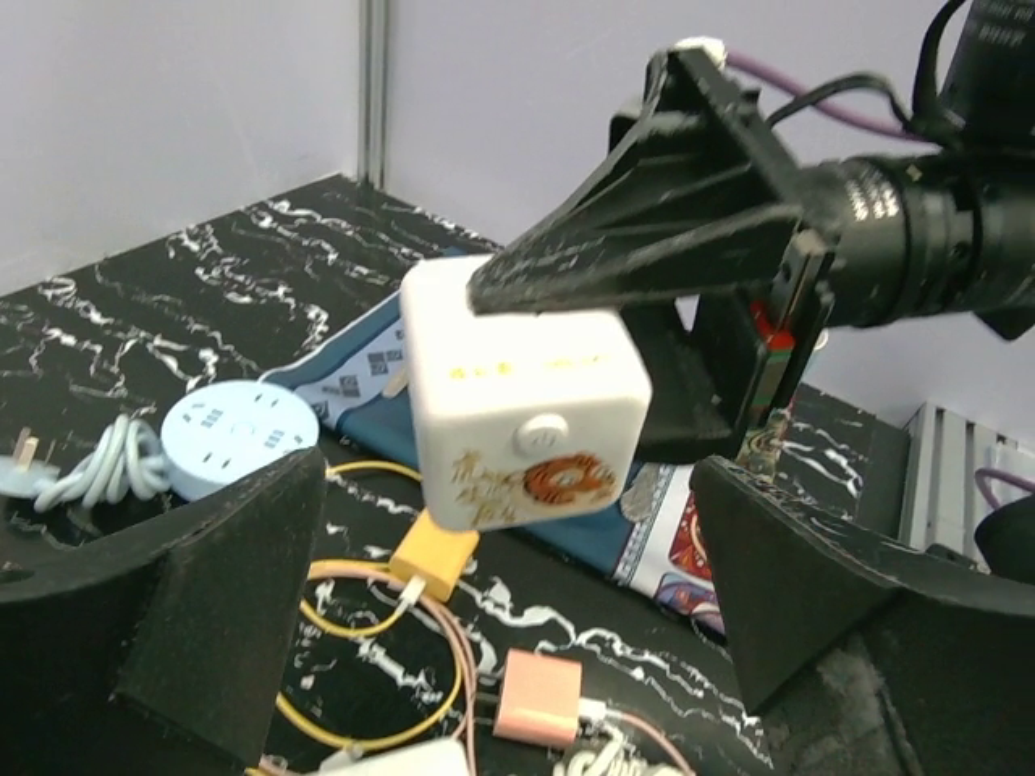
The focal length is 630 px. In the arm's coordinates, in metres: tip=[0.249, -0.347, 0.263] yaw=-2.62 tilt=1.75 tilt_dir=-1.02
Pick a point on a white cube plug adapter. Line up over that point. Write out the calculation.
White cube plug adapter: pixel (529, 403)
Spot straight below the gripper: (511, 475)
Offset right in the picture ~ 0.000 m
Offset up in the picture ~ 0.007 m
Picture right, in the arm's axes = (cos(yaw), sin(yaw)) = (cos(-2.62), sin(-2.62)) = (-0.867, -0.498)
Picture up, in the arm's axes = (-sin(yaw), cos(yaw)) = (0.498, -0.867)
Move = offset right * picture right + offset up * picture up = 0.000 * (-0.867, -0.498) + 0.007 * (0.498, -0.867) = (0.003, -0.006) m
Target = tip + move = (0.249, -0.347) + (0.003, -0.006) = (0.252, -0.353) m
Length of the move = sqrt(0.003**2 + (-0.006)**2) = 0.007 m
Lined up to begin with (within 0.02 m)? 0.007 < 0.02, so yes
